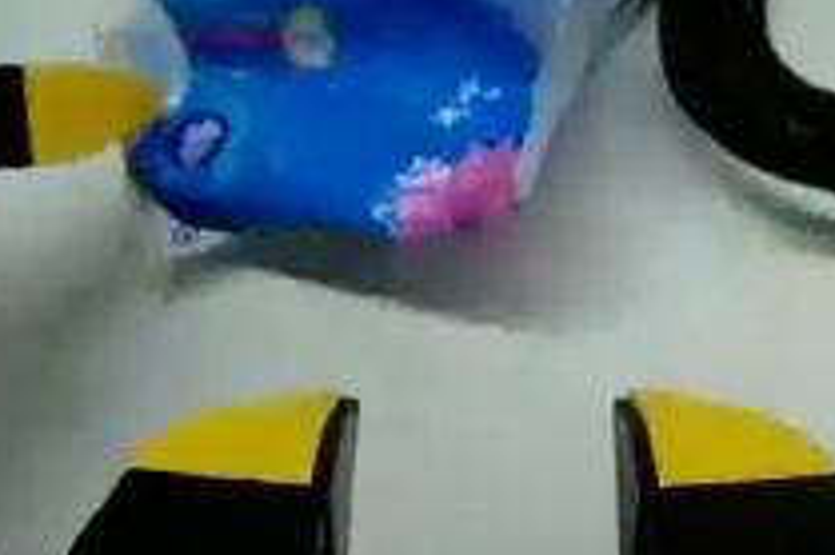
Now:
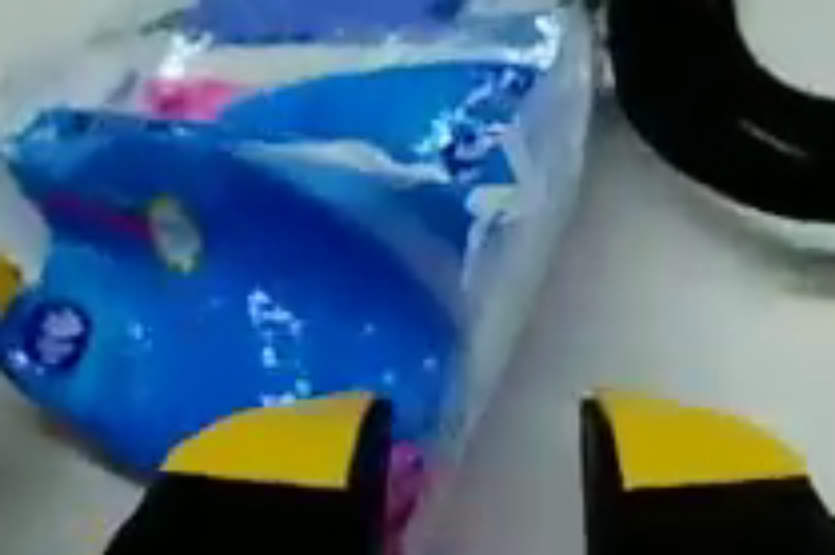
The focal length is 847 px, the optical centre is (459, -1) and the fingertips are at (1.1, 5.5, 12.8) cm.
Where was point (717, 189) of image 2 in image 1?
[743, 158]
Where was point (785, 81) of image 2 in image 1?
[803, 77]
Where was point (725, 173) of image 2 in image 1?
[749, 145]
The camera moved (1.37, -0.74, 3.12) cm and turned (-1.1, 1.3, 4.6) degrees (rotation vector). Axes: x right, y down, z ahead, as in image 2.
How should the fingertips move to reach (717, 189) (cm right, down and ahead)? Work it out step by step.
Same point in image 1: (743, 158)
Lens distortion: large, but it mostly cancels out here
Without the rotation = (743, 158) rotated by (1.1, -1.3, -4.6) degrees = (732, 118)
Parallax in y = 118 - 189 = -71 px
Pixels from centre = 118 - (-1) = 119 px
Depth = (focal length * move down - pixels from centre * move ahead) / parallax = (847 * (-0.74) - 119 * 3.12) / (-71) = (-626.78 - 371.28) / (-71) = -998.06 / (-71) = 14.1 cm
Right of the camera ~ 4.5 cm
Down from the camera ~ 3.3 cm
Offset = (right, down, depth) - fingertips = (4.5, 3.3, 14.1) - (1.1, 5.5, 12.8) = (3.4, -2.2, 1.3) cm
Between the fingers? no
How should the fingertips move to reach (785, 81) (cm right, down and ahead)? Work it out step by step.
Same point in image 1: (803, 77)
Lens distortion: large, but it mostly cancels out here
Without the rotation = (803, 77) rotated by (1.1, -1.3, -4.6) degrees = (785, 33)
Parallax in y = 33 - 81 = -48 px
Pixels from centre = 33 - (-1) = 34 px
Depth = (focal length * move down - pixels from centre * move ahead) / parallax = (847 * (-0.74) - 34 * 3.12) / (-48) = (-626.78 - 106.08) / (-48) = -732.86 / (-48) = 15.3 cm
Right of the camera ~ 6.2 cm
Down from the camera ~ 1.6 cm
Offset = (right, down, depth) - fingertips = (6.2, 1.6, 15.3) - (1.1, 5.5, 12.8) = (5.1, -3.9, 2.5) cm
Between the fingers? no
